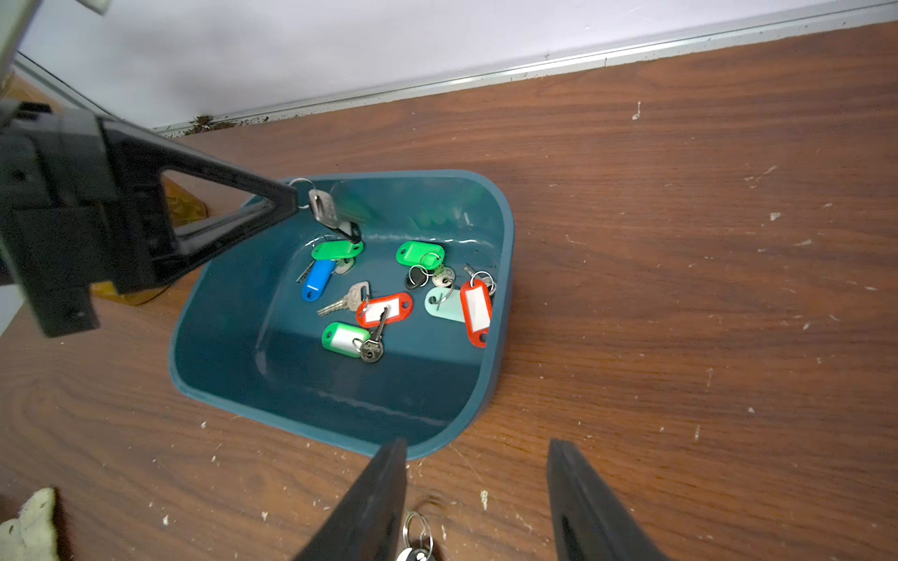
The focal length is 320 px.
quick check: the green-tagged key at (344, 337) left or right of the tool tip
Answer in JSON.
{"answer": "left"}

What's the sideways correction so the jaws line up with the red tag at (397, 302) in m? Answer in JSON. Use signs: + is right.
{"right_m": -0.054}

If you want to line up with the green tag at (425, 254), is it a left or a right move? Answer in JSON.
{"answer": "left"}

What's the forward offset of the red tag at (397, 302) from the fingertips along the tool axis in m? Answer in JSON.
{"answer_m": 0.165}

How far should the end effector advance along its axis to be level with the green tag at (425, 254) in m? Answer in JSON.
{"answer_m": 0.183}

